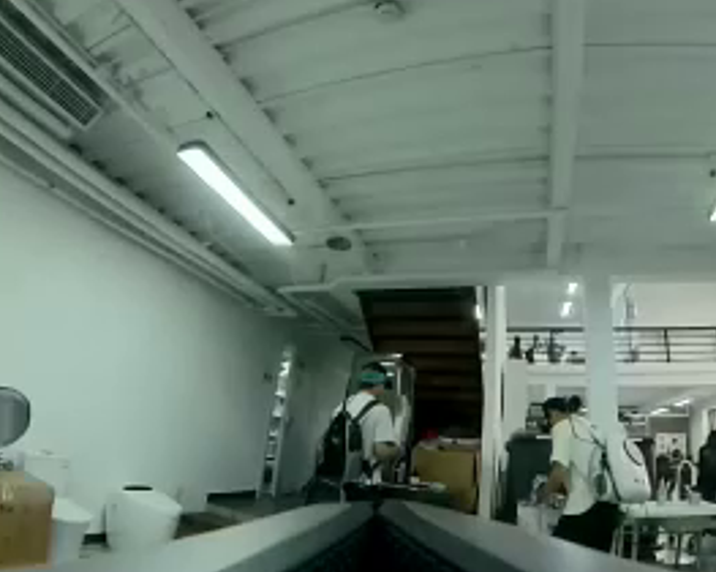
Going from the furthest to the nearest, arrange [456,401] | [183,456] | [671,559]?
[456,401] → [183,456] → [671,559]

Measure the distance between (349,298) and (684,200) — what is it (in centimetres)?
329.3

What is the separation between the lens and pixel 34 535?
1573 millimetres

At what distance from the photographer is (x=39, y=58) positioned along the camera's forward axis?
1752 mm

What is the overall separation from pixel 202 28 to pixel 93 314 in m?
2.202

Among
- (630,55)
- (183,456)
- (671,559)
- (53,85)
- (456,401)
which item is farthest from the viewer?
(456,401)

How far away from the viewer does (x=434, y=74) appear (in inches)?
73.94

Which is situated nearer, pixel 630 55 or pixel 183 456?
pixel 630 55

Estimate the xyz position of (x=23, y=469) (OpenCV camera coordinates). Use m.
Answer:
(-2.117, 1.127, 2.046)

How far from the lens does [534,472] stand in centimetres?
291.9

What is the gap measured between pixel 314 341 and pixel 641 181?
410.9 cm

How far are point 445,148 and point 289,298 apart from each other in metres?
2.681

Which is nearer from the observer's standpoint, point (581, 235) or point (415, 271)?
point (581, 235)

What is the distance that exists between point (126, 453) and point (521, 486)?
125.59 inches

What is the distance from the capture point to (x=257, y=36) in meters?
1.777

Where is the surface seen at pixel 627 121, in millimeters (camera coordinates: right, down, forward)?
(1444, -907, 1879)

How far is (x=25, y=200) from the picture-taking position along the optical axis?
94.06 inches

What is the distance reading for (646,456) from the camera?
8.921 feet

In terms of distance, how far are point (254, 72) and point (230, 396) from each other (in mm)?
3242

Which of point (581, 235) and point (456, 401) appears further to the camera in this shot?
point (456, 401)

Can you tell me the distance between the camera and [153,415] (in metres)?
3.238

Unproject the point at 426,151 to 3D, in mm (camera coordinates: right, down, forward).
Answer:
(409, -824, 2410)

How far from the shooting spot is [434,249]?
3557mm
